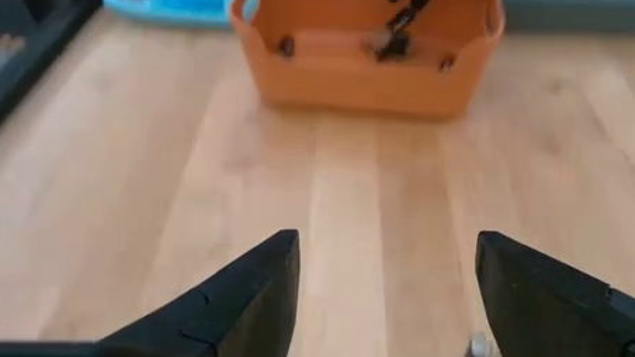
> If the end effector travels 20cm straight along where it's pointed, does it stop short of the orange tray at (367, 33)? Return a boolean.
true
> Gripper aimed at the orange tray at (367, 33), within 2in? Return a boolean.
true
